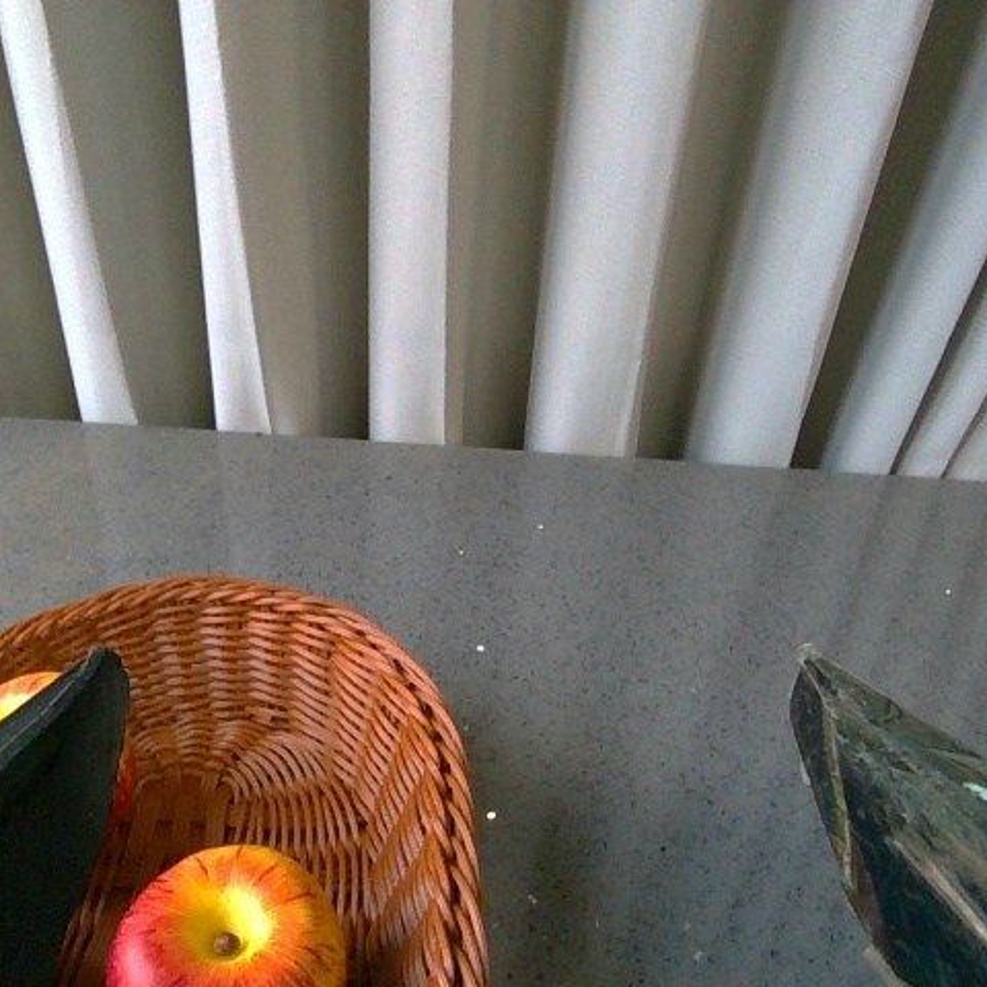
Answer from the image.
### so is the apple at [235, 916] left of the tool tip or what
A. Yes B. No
A

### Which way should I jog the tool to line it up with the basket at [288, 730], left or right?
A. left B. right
A

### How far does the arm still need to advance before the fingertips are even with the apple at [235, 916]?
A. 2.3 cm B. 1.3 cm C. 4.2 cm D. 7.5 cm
D

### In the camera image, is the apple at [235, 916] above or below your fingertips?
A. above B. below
B

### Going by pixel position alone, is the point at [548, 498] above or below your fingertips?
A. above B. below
A

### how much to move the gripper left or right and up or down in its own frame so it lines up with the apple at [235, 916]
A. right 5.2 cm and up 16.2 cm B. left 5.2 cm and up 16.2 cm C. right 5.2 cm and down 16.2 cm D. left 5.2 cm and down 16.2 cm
D

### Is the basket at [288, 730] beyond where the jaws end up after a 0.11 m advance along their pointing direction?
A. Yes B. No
A

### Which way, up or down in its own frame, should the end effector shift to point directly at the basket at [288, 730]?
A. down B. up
A

